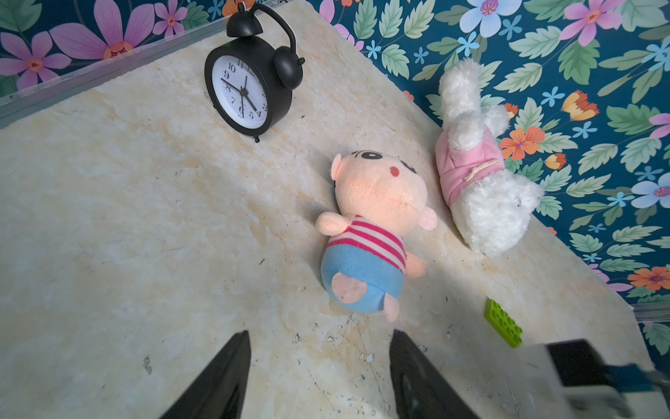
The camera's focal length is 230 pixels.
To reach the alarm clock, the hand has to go left.
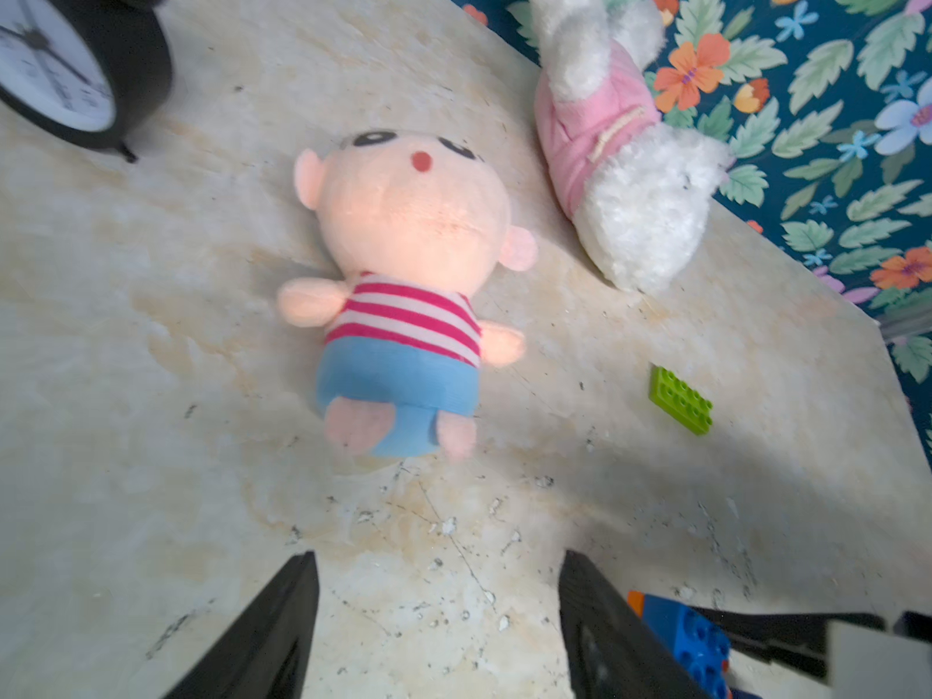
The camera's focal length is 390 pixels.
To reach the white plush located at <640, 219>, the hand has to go right.
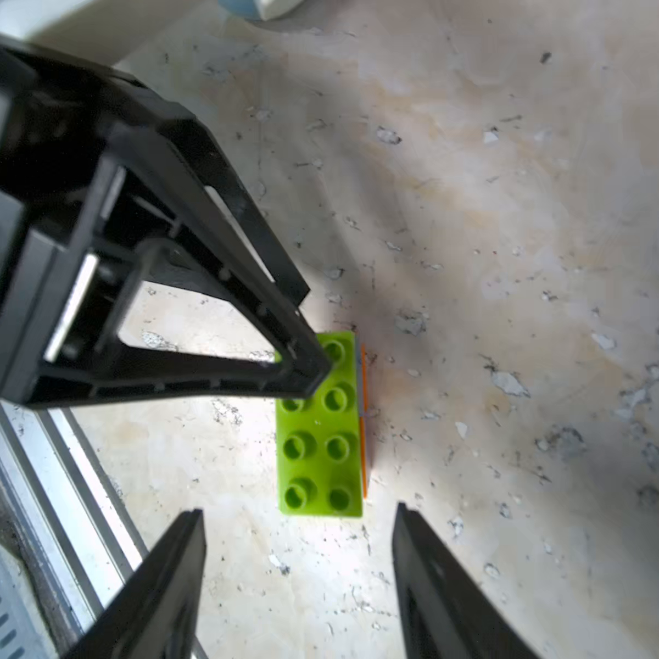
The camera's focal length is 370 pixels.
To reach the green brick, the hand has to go right.
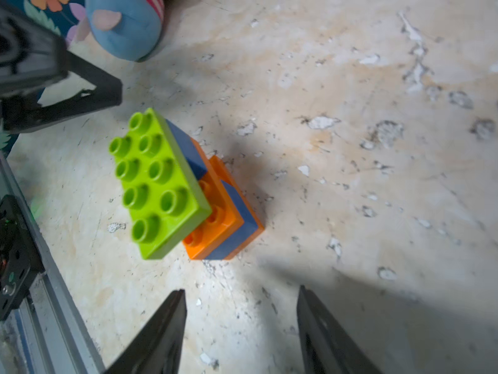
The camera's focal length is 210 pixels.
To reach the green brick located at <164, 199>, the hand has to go left.
